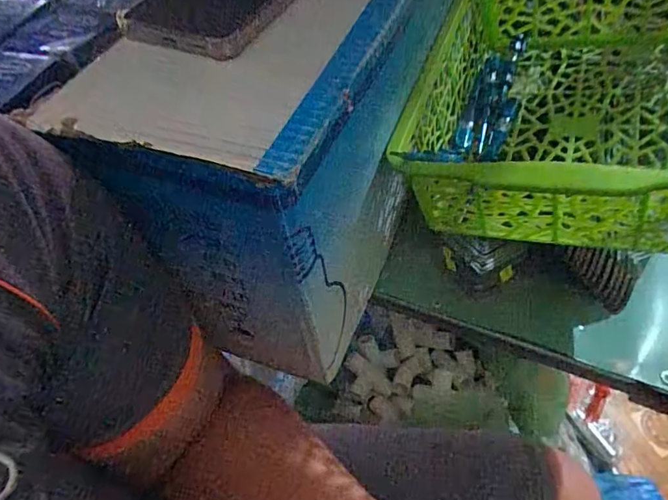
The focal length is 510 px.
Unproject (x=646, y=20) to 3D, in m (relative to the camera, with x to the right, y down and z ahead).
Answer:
(0.295, -0.217, 0.458)

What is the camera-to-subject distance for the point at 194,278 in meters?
0.319

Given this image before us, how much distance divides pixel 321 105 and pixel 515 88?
29.7cm

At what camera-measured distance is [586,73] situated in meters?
0.460

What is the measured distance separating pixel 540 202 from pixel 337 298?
0.143 metres

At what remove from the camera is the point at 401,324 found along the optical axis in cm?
69.9

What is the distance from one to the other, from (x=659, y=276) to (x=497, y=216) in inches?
6.77

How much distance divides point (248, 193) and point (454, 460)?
0.502 m

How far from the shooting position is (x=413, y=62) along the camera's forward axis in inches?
14.42

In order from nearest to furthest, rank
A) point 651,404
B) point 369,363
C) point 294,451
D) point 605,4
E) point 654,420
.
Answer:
1. point 294,451
2. point 651,404
3. point 605,4
4. point 369,363
5. point 654,420

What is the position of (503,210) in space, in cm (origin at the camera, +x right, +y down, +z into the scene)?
(11.4, -2.6, 33.4)

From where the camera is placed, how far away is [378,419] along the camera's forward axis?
0.672 metres

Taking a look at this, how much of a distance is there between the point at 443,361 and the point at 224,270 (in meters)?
0.484

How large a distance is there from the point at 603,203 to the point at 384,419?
1.509ft

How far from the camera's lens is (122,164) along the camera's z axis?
24.7 cm

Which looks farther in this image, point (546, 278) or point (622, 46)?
point (622, 46)

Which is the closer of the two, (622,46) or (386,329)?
(622,46)

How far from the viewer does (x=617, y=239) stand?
0.322 m

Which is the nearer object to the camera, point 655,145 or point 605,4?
point 655,145

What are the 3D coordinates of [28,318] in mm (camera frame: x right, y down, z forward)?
(-114, 25, 195)

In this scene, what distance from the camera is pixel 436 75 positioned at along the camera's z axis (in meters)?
0.405

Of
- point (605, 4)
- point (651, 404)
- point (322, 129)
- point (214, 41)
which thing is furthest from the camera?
point (605, 4)

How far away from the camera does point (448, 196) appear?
1.122 feet
